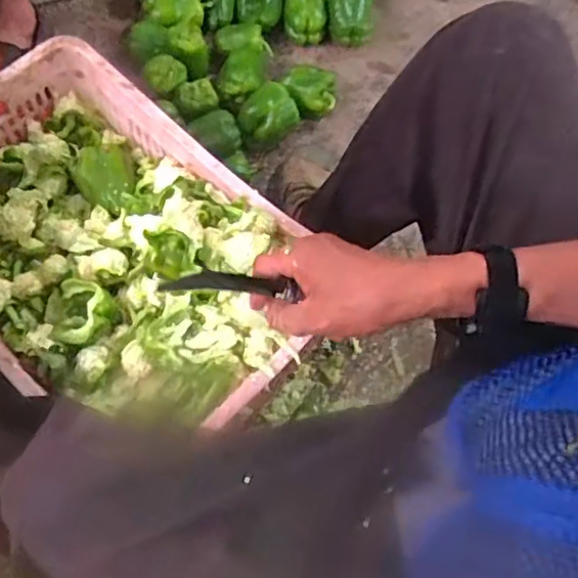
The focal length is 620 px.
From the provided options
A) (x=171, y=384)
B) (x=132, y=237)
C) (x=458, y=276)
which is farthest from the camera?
(x=132, y=237)

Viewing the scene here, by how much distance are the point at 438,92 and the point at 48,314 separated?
50.7cm

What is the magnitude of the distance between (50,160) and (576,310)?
672 millimetres

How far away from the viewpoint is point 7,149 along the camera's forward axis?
2.742 feet

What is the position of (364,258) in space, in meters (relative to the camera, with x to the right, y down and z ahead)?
(0.059, -0.026, 0.507)

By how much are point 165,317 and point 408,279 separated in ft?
0.982

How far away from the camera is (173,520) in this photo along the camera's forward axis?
499mm

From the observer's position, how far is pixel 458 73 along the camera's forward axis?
1.862 feet

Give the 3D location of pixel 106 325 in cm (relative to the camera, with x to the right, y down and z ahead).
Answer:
(-20.8, 4.0, 69.1)

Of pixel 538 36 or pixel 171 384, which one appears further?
pixel 171 384

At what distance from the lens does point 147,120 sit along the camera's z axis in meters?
0.797

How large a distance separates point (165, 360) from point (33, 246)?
0.292 meters

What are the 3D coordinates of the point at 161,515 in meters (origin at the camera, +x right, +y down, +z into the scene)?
(-0.103, 0.178, 0.498)

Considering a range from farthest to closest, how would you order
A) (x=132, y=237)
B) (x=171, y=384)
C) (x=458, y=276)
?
(x=132, y=237) → (x=171, y=384) → (x=458, y=276)

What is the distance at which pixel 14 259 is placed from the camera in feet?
2.555

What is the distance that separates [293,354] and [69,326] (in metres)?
0.261

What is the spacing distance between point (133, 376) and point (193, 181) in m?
0.258

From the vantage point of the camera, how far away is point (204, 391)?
0.650m

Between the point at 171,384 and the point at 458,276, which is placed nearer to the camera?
the point at 458,276

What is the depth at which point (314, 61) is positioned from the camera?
124.1 centimetres

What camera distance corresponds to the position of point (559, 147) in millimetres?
557

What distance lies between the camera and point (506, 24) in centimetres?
53.6
